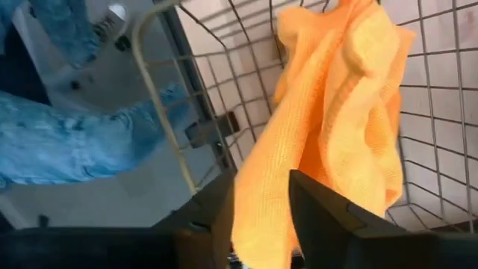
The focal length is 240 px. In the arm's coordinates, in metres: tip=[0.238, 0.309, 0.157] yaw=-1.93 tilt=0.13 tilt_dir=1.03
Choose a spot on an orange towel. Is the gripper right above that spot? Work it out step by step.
Orange towel: pixel (261, 186)
Spot straight below the gripper: (266, 144)
Error right in the picture ≈ -0.002 m
Error up in the picture ≈ -0.023 m
Picture right, in the arm's axes = (cos(yaw), sin(yaw)) = (cos(-1.93), sin(-1.93)) = (-0.352, -0.936)
Picture up, in the arm's axes = (-sin(yaw), cos(yaw)) = (0.936, -0.352)
Move = error right * picture right + error up * picture up = -0.002 * (-0.352, -0.936) + (-0.023) * (0.936, -0.352) = (-0.021, 0.010) m
Target = tip + move = (0.238, 0.309) + (-0.021, 0.010) = (0.217, 0.319) m
Length of the move = sqrt((-0.021)^2 + 0.010^2) = 0.023 m
Lined up (within 0.02 m)? 0.023 >= 0.02, so no
